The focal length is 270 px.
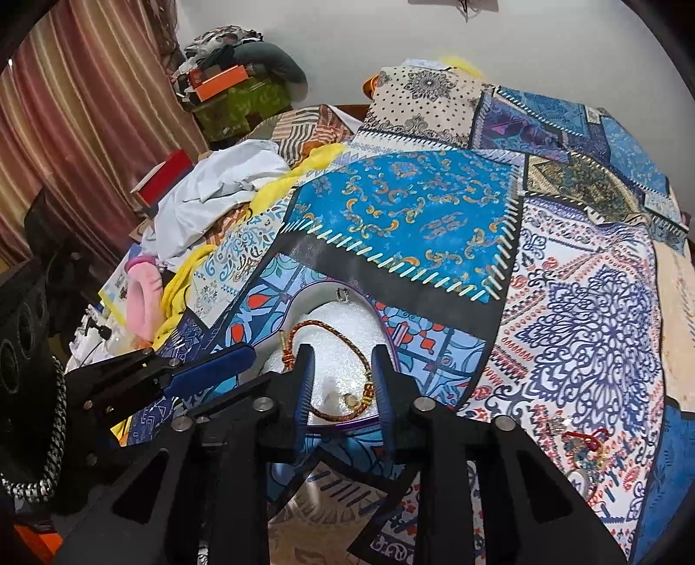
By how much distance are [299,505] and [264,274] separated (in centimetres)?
18.4

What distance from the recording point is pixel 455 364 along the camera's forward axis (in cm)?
16.1

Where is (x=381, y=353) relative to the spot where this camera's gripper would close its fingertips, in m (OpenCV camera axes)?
(0.017, -0.009, -0.020)

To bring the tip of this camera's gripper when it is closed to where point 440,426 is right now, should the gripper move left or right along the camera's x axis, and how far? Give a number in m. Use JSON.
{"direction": "right", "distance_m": 0.028}

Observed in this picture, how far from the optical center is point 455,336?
17.2cm

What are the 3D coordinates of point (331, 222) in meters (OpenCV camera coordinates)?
(-0.007, -0.060, 0.241)

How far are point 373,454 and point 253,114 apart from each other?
51.62 inches

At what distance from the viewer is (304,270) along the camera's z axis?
0.227 meters

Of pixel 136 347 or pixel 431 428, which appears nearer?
pixel 431 428

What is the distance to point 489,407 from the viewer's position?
111 millimetres

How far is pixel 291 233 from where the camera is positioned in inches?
9.86

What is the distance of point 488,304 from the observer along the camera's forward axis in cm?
17.9

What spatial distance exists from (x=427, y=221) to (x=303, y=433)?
21.0 cm

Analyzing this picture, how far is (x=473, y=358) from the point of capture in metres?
0.159

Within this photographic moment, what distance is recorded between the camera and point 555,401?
0.316 ft

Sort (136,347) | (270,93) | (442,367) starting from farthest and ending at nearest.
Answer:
1. (270,93)
2. (136,347)
3. (442,367)

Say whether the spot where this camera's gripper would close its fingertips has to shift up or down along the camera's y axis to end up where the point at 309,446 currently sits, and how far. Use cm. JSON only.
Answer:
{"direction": "down", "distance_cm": 6.3}

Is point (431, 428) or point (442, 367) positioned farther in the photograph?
point (442, 367)

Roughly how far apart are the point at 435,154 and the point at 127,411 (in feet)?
1.287

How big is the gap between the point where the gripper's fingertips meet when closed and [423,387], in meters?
0.066

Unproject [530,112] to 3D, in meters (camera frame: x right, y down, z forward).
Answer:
(0.427, -0.389, 0.384)

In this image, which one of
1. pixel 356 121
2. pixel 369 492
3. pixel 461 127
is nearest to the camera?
pixel 369 492

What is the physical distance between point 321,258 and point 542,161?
0.354 metres

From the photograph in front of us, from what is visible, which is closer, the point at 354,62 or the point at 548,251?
the point at 548,251

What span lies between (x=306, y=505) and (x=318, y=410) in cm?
6.2

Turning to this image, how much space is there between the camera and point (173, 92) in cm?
108.0

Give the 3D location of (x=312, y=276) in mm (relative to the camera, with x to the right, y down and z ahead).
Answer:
(-22, -9, 225)
